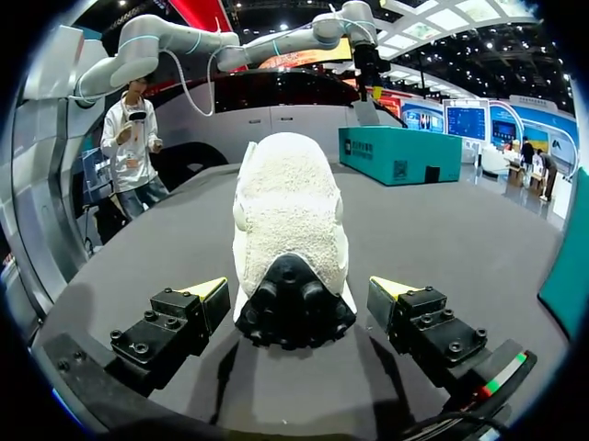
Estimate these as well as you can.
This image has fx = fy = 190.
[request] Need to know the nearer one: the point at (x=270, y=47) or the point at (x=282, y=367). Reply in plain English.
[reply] The point at (x=282, y=367) is the nearer one.
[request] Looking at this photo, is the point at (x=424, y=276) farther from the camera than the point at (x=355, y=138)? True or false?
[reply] false
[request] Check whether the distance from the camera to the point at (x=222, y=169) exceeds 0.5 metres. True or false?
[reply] true
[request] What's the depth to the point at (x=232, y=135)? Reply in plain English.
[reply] It's about 2.42 metres away.
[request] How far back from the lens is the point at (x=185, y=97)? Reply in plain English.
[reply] 2.12 metres, roughly.
